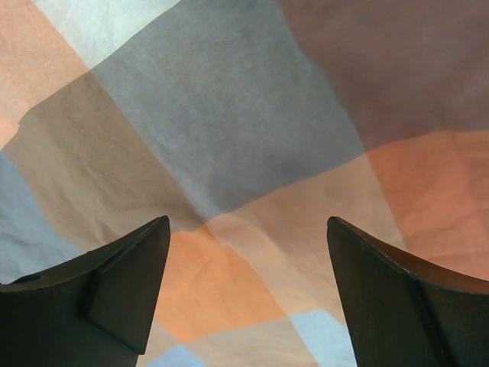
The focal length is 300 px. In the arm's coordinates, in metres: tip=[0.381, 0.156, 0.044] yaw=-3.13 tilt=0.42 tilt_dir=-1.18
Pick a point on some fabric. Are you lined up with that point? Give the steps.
Fabric: at (250, 120)
Where the gripper would land: (257, 191)
Error right in the picture ≈ -0.005 m
Error up in the picture ≈ 0.043 m
Picture right, in the arm's axes = (cos(yaw), sin(yaw)) = (cos(-3.13), sin(-3.13)) = (-1.000, -0.012)
Picture up, in the arm's axes = (-sin(yaw), cos(yaw)) = (0.012, -1.000)
Move = error right × picture right + error up × picture up = -0.005 × (-1.000, -0.012) + 0.043 × (0.012, -1.000) = (0.006, -0.043) m
Target = tip + move = (0.381, 0.156) + (0.006, -0.043) = (0.387, 0.113) m
Length of the move = √(0.006² + (-0.043)²) = 0.043 m
Lined up (within 0.02 m)? 0.043 ≥ 0.02, so no
